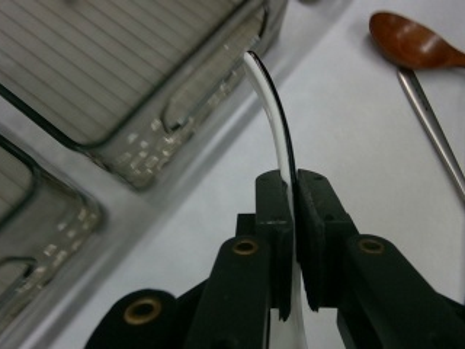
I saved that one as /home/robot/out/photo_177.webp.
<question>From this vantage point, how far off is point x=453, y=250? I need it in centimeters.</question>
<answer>19.0</answer>
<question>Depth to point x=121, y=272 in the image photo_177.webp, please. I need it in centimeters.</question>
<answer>18.2</answer>
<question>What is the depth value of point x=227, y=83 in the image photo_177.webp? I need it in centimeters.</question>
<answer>19.0</answer>
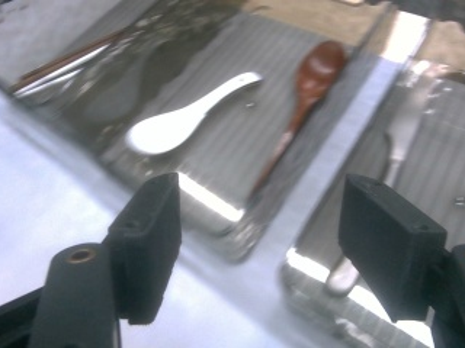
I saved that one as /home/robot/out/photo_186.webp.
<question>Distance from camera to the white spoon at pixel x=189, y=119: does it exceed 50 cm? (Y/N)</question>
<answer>N</answer>
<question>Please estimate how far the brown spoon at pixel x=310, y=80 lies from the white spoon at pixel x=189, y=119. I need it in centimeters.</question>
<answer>11.0</answer>
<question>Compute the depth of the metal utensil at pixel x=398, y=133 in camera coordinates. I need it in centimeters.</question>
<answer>26.0</answer>
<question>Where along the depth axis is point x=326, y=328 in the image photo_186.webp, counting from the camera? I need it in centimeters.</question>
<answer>19.7</answer>
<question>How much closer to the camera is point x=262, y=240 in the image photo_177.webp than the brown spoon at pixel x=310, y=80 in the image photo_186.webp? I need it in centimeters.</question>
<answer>20.1</answer>
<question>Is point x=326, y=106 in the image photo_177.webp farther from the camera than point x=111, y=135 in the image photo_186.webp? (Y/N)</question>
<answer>N</answer>
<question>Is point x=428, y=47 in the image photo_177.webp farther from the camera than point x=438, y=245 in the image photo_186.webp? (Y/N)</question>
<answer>Y</answer>
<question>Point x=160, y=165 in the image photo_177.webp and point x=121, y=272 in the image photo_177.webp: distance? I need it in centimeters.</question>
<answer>6.4</answer>
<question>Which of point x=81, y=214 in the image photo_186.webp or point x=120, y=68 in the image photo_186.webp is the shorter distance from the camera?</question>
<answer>point x=81, y=214 in the image photo_186.webp</answer>
